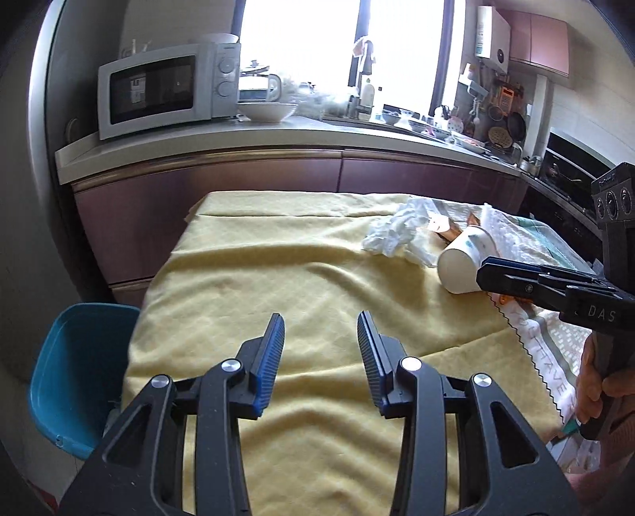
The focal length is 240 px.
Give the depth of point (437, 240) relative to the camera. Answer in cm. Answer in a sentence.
Its depth is about 34.1 centimeters.
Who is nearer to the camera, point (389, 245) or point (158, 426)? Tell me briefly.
Closer: point (158, 426)
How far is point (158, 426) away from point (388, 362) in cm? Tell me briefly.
Looks like 8.0 centimeters.
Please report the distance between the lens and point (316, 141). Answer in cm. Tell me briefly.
56.5 centimeters, roughly.
